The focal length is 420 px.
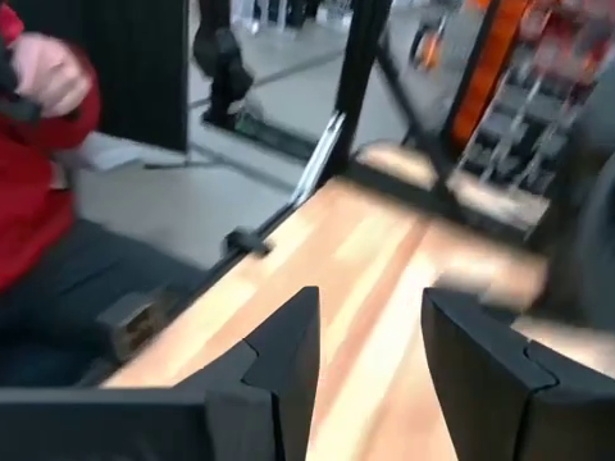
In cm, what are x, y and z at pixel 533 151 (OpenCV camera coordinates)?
(112.5, -39.2, 199.4)

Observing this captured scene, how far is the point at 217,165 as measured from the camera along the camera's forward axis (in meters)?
2.230

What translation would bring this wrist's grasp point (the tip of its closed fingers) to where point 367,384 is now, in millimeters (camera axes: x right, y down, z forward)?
(43, 134, 298)

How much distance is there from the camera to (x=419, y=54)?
4213 mm

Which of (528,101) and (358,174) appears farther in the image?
(528,101)

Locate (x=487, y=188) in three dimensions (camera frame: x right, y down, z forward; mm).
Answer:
(337, -78, 755)

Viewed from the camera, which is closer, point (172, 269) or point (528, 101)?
point (172, 269)

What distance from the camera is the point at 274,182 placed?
7.127 ft

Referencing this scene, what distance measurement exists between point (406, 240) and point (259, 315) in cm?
25.8

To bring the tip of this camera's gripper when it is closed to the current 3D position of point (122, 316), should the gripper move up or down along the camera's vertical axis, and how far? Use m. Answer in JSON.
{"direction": "down", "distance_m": 0.057}

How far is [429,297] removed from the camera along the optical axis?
0.316 feet

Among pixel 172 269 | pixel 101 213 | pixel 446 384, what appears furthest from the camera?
pixel 101 213

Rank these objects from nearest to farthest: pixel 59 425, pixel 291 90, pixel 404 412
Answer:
1. pixel 59 425
2. pixel 404 412
3. pixel 291 90

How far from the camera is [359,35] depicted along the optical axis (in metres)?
0.563

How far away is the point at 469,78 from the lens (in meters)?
2.264

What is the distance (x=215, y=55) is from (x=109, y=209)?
53.02 inches

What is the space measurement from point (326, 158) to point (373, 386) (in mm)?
359

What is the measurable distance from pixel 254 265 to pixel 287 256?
1.82 inches

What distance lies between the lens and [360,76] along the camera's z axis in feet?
1.949

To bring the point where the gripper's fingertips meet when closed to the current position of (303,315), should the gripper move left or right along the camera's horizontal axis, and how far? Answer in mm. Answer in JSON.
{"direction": "left", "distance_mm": 17}

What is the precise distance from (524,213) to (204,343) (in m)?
0.555

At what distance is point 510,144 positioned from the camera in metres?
2.054

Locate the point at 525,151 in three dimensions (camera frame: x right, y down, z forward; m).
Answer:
(1.100, -0.397, 2.020)

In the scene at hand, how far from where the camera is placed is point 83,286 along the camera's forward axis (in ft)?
2.281

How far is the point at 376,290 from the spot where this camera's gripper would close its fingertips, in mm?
412

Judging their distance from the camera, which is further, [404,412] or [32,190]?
[32,190]

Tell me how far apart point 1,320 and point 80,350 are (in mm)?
117
